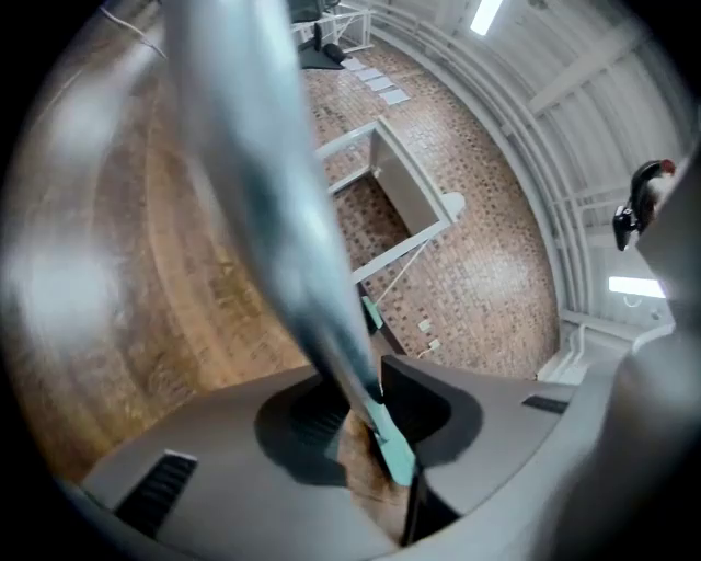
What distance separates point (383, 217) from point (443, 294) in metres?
0.87

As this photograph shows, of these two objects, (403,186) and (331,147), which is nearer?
(331,147)

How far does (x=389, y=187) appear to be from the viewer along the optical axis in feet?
3.82

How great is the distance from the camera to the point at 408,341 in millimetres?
1441

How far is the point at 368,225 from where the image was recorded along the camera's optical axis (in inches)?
52.98

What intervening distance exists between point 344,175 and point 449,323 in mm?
1674

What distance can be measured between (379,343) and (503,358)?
178.6 centimetres

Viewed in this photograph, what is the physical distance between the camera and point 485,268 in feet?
4.61

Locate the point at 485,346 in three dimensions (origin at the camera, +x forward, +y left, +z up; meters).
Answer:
(1.482, -1.397, -0.787)

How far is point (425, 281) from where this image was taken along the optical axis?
1.40m

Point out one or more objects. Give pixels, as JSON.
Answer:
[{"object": "blurred shaft", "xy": [275, 187]}]

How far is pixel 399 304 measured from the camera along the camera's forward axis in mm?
1411

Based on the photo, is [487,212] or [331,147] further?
[487,212]

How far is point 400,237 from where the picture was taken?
135.9 centimetres

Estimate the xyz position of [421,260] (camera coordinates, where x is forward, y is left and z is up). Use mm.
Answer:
(1385, -537, 137)

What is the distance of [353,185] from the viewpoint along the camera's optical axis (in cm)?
131.2

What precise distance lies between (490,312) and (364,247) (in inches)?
58.13

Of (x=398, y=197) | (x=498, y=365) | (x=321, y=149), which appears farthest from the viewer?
(x=498, y=365)
